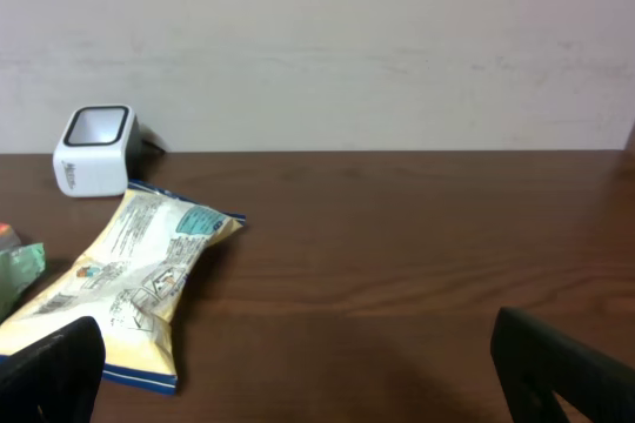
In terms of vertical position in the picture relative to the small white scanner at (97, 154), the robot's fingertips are further down.
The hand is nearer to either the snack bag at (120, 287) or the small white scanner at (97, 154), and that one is the snack bag.
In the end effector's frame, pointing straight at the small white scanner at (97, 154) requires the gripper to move down.
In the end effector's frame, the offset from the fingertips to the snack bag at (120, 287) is 12.9 cm to the left, 10.1 cm down and 16.3 cm forward.
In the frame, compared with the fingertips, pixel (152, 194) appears higher.
